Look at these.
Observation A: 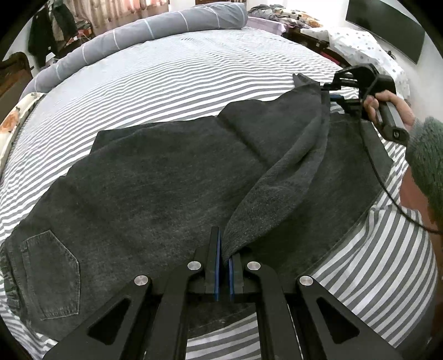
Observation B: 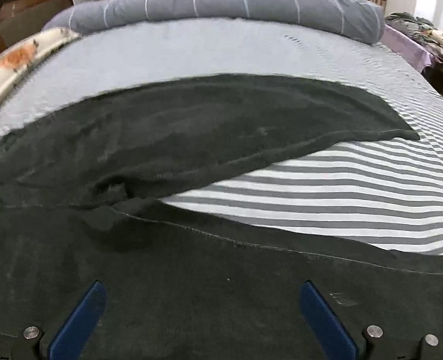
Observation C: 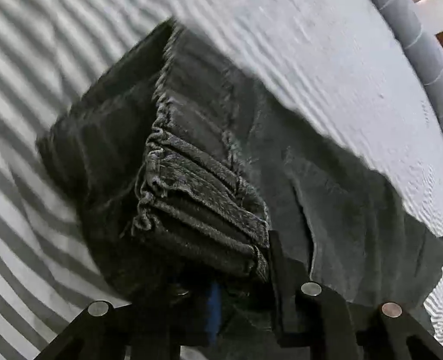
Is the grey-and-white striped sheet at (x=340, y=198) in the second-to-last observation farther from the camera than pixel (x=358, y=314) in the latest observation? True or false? True
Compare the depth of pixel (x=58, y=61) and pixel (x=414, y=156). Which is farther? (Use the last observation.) pixel (x=414, y=156)
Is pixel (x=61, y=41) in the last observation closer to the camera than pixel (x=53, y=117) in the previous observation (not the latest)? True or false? True
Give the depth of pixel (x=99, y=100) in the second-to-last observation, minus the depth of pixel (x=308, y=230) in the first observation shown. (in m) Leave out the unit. 0.224
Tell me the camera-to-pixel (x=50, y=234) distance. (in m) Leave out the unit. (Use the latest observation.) 0.116
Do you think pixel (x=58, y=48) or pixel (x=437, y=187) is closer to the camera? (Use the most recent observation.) pixel (x=58, y=48)
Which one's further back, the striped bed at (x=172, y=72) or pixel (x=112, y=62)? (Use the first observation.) pixel (x=112, y=62)
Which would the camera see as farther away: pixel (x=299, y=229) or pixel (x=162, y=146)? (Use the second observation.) pixel (x=162, y=146)
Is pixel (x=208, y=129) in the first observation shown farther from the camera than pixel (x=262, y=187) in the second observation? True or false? False
